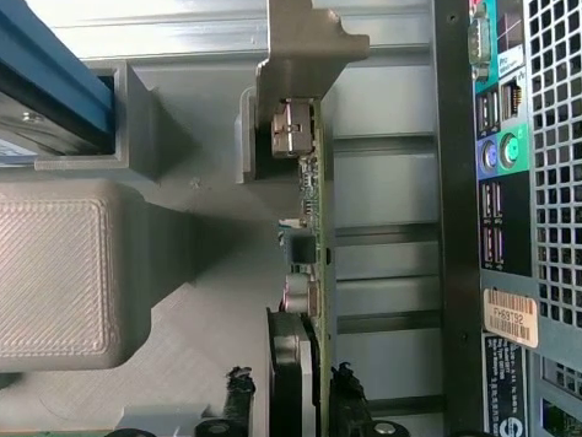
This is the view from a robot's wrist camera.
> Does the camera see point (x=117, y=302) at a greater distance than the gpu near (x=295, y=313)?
no
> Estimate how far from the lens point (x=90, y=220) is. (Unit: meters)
0.069 m
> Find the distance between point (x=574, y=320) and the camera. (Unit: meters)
0.148 m
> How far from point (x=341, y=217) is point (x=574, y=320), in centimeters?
10.0 cm
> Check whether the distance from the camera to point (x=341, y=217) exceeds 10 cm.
yes
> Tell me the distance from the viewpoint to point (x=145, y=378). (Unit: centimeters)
20.5 cm
